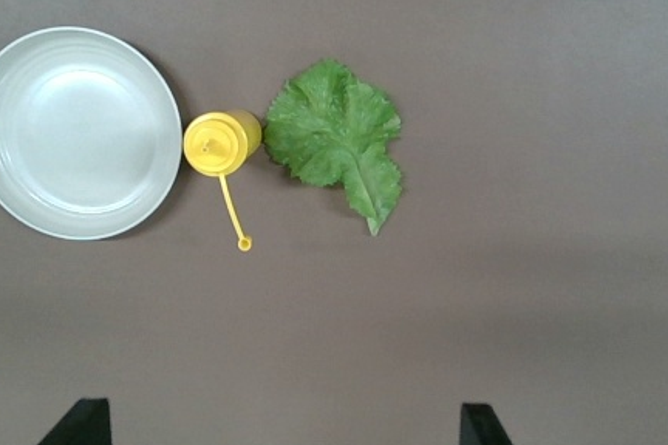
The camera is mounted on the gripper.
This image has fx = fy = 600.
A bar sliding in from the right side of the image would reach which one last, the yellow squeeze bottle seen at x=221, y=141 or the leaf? The yellow squeeze bottle.
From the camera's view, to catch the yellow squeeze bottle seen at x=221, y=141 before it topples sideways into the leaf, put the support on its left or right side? Right.
